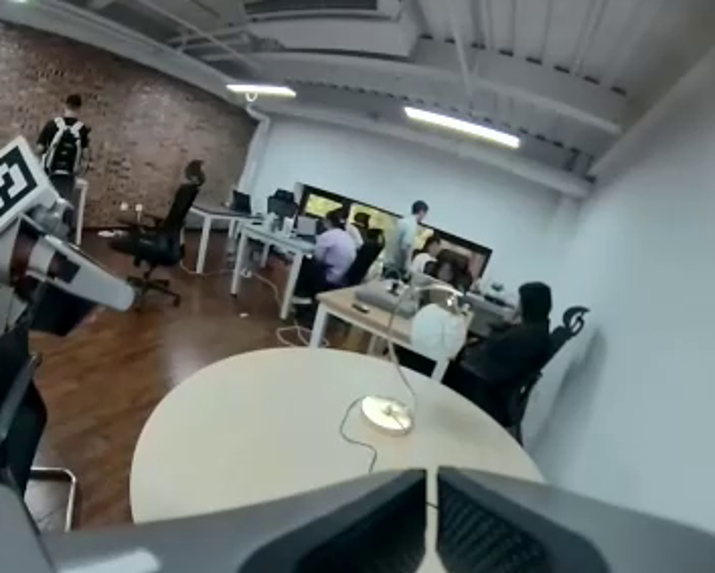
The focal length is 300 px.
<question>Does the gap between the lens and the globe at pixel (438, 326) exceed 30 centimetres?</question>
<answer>yes</answer>
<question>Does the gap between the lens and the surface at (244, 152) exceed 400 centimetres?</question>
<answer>yes</answer>
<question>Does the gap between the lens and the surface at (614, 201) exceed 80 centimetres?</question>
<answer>yes</answer>
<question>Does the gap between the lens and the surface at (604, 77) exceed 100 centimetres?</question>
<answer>yes</answer>
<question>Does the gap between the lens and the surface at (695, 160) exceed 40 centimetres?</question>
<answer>yes</answer>
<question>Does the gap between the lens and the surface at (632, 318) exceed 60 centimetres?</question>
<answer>yes</answer>
